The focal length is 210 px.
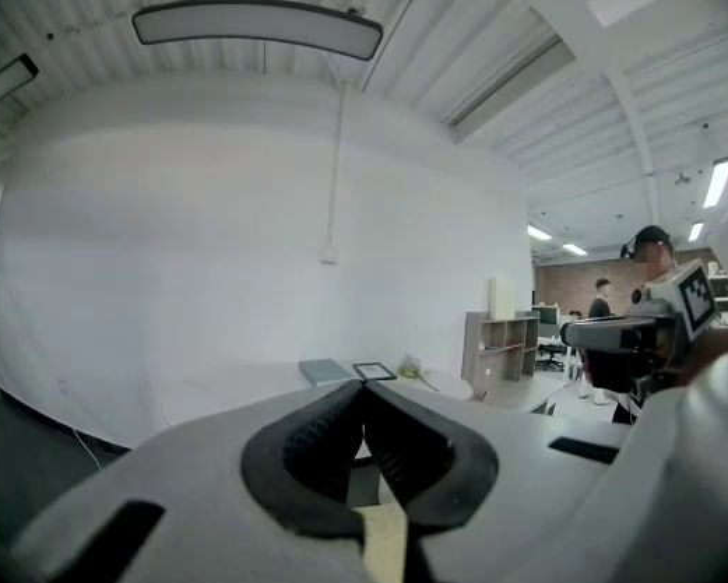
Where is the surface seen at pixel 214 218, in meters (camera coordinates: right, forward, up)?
(-0.781, 0.921, 0.372)

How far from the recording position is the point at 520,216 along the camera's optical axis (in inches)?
71.03

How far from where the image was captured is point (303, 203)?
1081mm

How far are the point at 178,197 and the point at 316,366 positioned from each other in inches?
45.69

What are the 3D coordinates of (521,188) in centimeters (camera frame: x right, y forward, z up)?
(174.8, 185.6, 111.1)

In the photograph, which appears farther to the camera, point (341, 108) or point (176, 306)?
point (341, 108)

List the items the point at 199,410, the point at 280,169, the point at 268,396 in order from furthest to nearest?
the point at 280,169 → the point at 268,396 → the point at 199,410

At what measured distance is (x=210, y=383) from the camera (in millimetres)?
689

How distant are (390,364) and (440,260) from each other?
76.3cm

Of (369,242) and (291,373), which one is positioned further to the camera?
(369,242)

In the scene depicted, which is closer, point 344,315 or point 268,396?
point 268,396

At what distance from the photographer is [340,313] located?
114.9 centimetres

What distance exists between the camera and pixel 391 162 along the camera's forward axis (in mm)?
1270

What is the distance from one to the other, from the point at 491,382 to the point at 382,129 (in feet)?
7.176

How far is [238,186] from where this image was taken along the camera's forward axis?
3.141 ft

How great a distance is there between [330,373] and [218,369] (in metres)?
0.521

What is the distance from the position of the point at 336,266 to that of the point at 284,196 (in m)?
0.485

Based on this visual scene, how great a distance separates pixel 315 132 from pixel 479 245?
1.460m

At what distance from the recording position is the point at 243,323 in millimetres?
977

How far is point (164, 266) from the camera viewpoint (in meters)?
0.833

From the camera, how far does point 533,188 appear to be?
2231 mm

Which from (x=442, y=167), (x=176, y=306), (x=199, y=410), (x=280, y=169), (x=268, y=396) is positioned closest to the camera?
(x=199, y=410)

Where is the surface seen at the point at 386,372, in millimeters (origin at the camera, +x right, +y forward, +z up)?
(110, 1006, -400)
